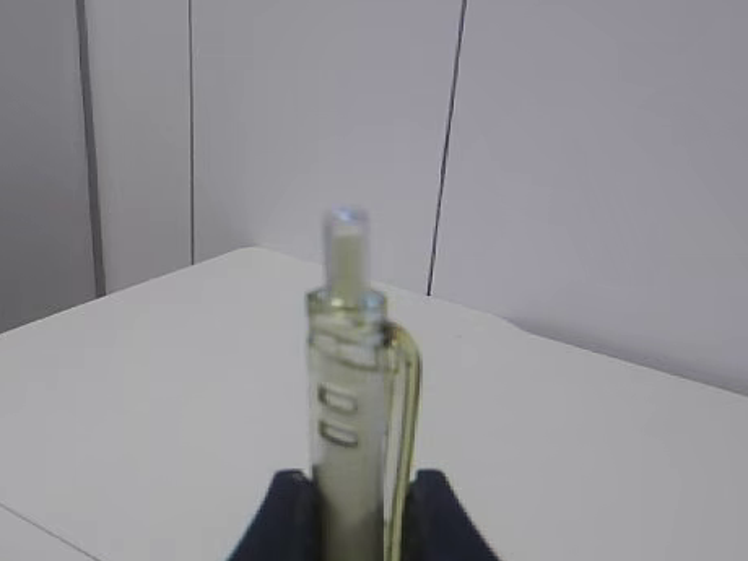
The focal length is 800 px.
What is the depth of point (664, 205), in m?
0.853
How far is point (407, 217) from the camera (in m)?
1.021
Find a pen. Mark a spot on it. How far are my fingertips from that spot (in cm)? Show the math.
Where the fingertips would meet: at (353, 492), depth ≈ 12.1 cm
Pen: at (363, 360), depth ≈ 10.3 cm
Forward = object depth − fingertip depth = 10.3 − 12.1 = -1.8 cm
Right of the fingertips ≈ 0.1 cm
Down from the fingertips ≈ -2.1 cm
Distance = √(forward² + right² + down²) = √((-1.8)² + 0.1² + (-2.1)²) = 2.8 cm
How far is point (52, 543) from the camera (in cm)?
55.9
